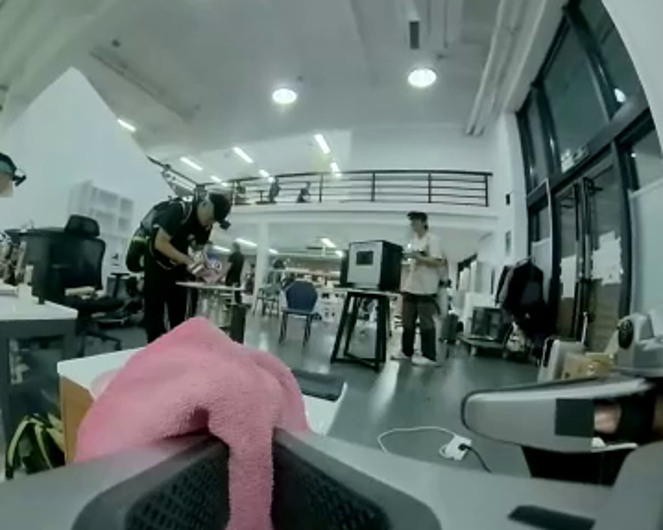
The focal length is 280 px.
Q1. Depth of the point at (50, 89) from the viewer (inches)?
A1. The depth is 79.4 inches.

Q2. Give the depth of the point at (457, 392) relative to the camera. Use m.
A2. It's roughly 2.416 metres from the lens.

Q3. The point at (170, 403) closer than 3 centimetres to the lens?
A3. nope

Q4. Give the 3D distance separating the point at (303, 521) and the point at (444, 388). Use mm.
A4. 2845 millimetres

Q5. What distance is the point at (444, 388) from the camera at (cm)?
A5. 249.6 centimetres, roughly.

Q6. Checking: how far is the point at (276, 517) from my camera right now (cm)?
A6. Its depth is about 8.3 centimetres.

